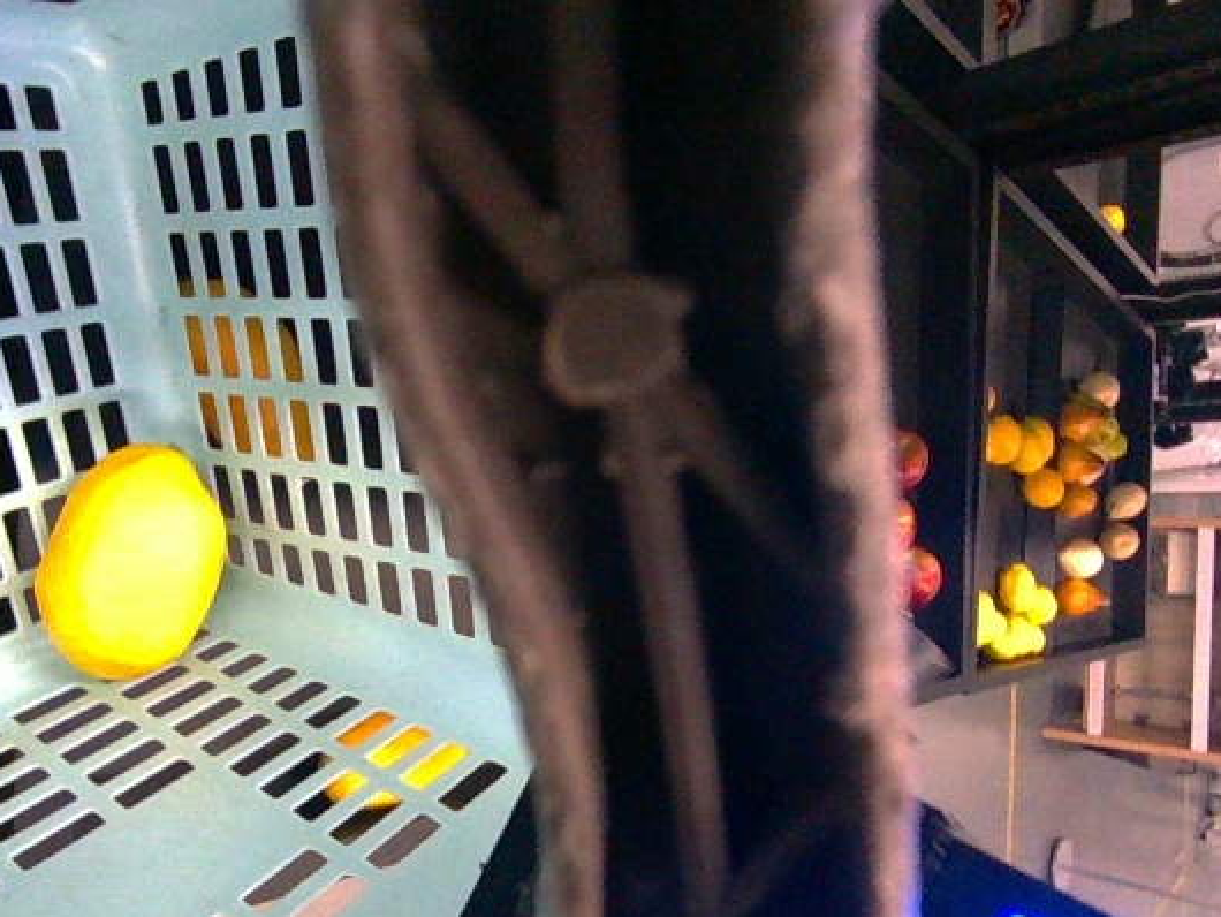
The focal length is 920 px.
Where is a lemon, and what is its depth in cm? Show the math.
Location: (130, 561)
Edge pixels: (85, 670), (183, 454)
Span in the image = sqrt((183 - 85)^2 + (670 - 454)^2) = 237 px
Real span: about 7.8 cm
Distance from the camera = focal length * real span / span in the image = 920 * 7.8 / 237 = 30.3 cm
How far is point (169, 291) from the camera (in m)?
0.310
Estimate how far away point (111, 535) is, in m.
0.294
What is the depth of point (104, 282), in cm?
30.2
